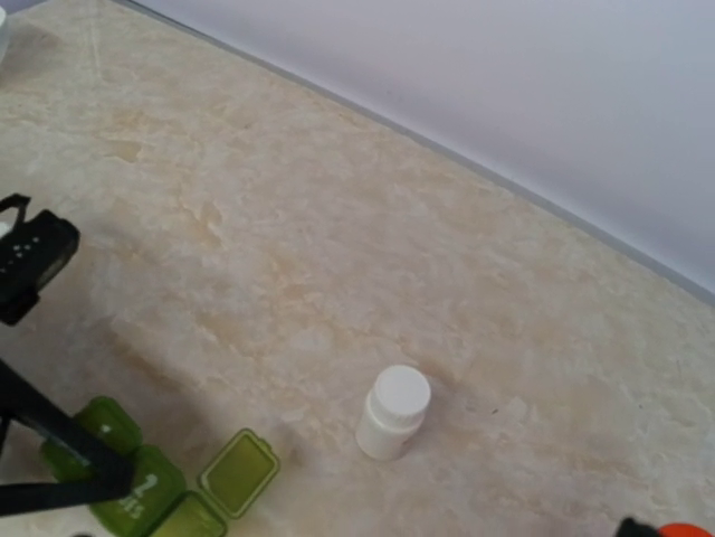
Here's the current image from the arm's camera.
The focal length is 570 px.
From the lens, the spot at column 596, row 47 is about 42.4cm away.
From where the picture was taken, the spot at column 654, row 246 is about 49.4cm away.
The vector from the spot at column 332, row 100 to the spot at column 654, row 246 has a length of 34.8cm.
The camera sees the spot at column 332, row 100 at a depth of 57.5cm.
